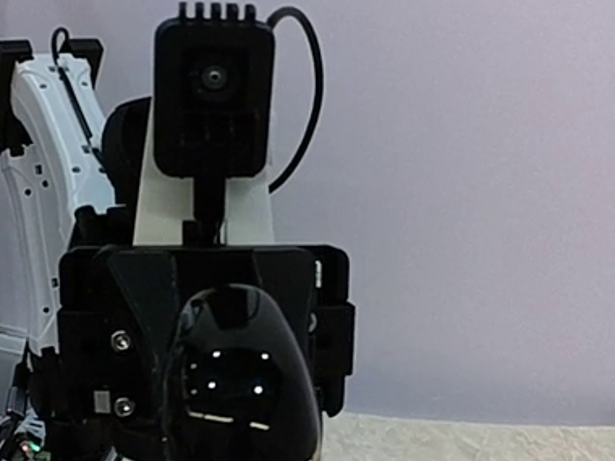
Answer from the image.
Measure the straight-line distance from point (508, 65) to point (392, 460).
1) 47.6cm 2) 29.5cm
1) 47.6cm
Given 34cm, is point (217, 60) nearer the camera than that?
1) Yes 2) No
1) Yes
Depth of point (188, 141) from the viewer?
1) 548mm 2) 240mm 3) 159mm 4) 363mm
3) 159mm
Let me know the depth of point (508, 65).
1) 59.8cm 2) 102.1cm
1) 59.8cm
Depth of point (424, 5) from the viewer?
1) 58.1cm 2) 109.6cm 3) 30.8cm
1) 58.1cm
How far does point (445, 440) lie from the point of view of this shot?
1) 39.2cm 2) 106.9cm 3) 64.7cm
3) 64.7cm
